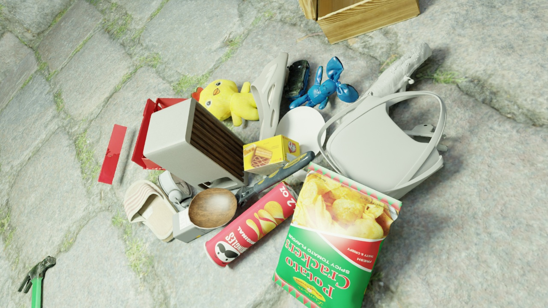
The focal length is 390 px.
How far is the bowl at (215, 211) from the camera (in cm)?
87.9
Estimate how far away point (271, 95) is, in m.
0.93
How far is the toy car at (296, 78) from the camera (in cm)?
99.1
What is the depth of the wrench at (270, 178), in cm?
84.8
